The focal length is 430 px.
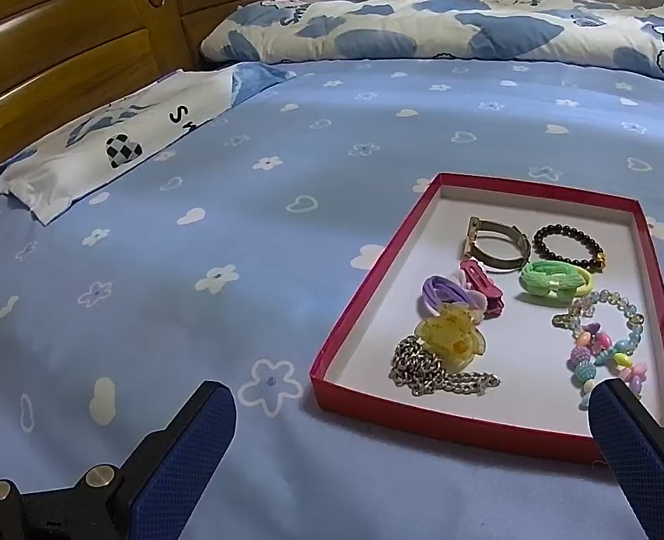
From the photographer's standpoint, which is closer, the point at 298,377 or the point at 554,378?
the point at 554,378

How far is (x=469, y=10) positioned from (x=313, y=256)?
3.286 ft

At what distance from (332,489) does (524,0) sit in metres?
1.442

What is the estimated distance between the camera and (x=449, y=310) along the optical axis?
0.271 metres

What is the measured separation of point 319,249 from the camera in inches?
16.12

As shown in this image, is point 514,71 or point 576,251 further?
point 514,71

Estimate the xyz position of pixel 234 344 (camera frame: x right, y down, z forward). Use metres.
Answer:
(-0.074, 0.055, 0.317)

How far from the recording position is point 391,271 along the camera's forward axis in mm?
344

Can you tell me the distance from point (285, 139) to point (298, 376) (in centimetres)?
48.5

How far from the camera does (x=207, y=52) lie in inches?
47.74

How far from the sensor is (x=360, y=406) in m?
0.239

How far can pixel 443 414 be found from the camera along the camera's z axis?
21.4cm

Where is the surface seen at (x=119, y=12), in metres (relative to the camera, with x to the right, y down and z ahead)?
(-0.638, -0.701, 0.958)

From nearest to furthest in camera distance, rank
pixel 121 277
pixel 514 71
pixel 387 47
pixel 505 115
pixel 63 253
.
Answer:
pixel 121 277, pixel 63 253, pixel 505 115, pixel 514 71, pixel 387 47

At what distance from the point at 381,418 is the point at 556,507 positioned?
109 millimetres

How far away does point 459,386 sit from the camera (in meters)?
0.253

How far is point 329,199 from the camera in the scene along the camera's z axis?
0.496 m

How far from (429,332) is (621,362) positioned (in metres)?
0.129

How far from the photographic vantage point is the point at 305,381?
0.275m

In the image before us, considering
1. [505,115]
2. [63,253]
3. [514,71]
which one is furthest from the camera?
[514,71]

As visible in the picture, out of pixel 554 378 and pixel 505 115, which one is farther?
pixel 505 115

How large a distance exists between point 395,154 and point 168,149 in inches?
17.76

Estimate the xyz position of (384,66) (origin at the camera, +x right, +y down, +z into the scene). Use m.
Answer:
(0.113, -0.495, 0.974)
